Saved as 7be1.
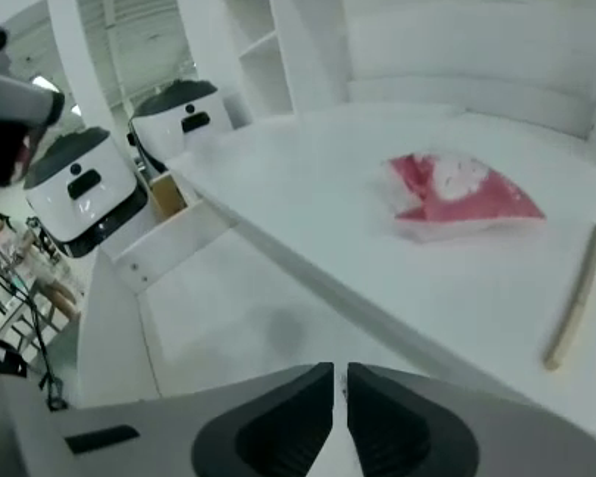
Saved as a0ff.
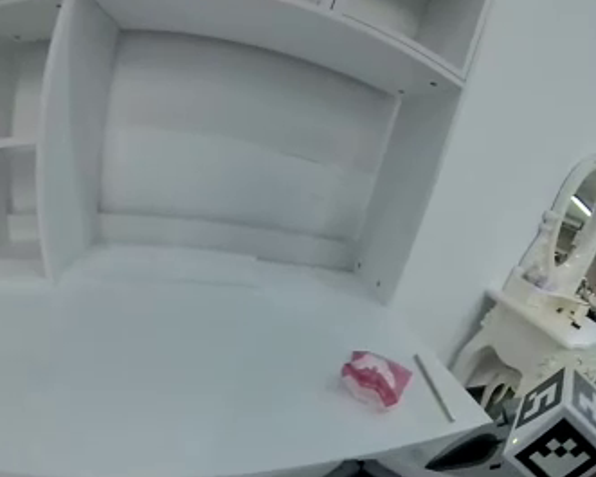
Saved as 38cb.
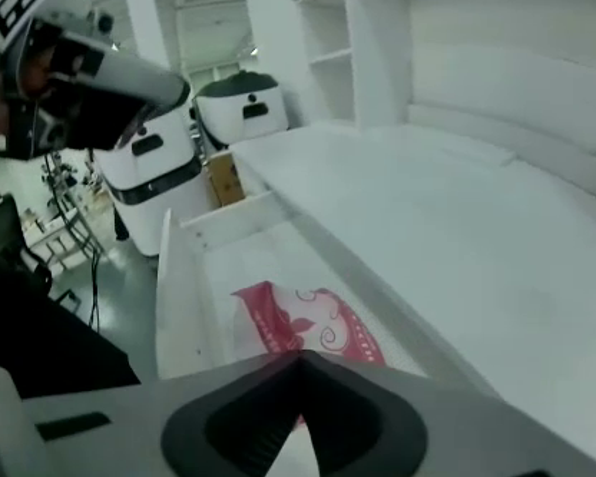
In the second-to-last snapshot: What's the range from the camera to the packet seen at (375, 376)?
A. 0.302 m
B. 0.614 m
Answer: A.
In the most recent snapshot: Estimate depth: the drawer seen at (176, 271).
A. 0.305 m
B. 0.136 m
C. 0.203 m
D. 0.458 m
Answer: A.
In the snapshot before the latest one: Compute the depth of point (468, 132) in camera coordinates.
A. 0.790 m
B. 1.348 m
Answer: A.
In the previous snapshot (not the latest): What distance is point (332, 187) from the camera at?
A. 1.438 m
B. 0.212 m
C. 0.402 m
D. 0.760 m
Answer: D.
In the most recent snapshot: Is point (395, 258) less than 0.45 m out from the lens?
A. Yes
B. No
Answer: A.
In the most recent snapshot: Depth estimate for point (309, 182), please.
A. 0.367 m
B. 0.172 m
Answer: A.
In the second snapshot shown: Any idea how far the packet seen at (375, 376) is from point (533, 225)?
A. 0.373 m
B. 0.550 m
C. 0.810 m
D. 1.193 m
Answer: D.
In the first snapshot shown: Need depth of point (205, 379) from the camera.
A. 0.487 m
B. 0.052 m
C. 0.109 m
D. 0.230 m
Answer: D.
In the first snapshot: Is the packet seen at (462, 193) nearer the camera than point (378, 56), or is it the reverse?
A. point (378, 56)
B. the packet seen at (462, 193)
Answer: B.
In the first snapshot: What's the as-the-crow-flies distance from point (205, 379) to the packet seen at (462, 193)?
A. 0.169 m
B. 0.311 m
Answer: B.
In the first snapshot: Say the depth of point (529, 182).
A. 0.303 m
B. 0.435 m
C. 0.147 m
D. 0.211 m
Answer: C.
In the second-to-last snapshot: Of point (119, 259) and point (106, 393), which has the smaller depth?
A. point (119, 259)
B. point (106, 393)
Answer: B.
